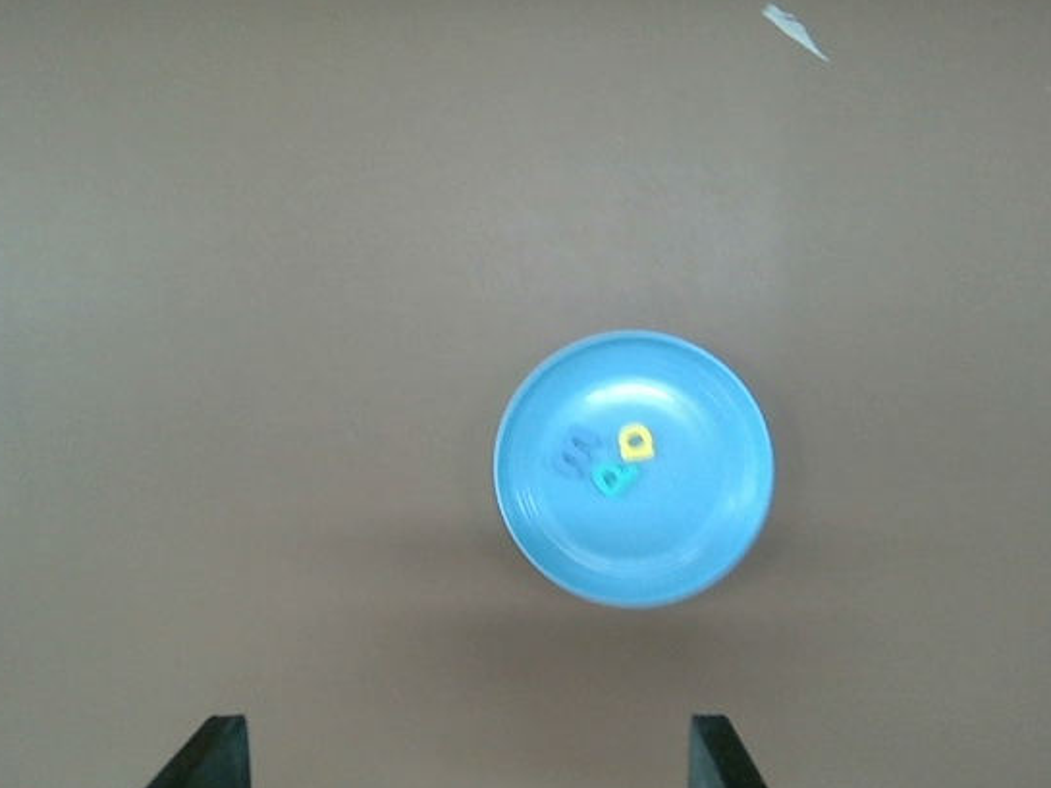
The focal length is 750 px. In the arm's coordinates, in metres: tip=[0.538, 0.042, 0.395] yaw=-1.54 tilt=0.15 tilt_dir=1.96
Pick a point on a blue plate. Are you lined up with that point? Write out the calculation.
Blue plate: at (635, 459)
Where the gripper would land: (579, 459)
Error right in the image: about 0.041 m
Error up in the image: about 0.000 m
Image right, in the arm's axes = (cos(yaw), sin(yaw)) = (cos(-1.54), sin(-1.54)) = (0.031, -1.000)
Image up, in the arm's axes = (-sin(yaw), cos(yaw)) = (1.000, 0.031)
Move = error right * image right + error up * image up = 0.041 * (0.031, -1.000) + 0.000 * (1.000, 0.031) = (0.001, -0.041) m
Goal = tip + move = (0.538, 0.042) + (0.001, -0.041) = (0.539, 0.001) m
Distance to move = sqrt(0.001^2 + (-0.041)^2) = 0.041 m
Lined up (within 0.02 m)? 0.041 >= 0.02, so no
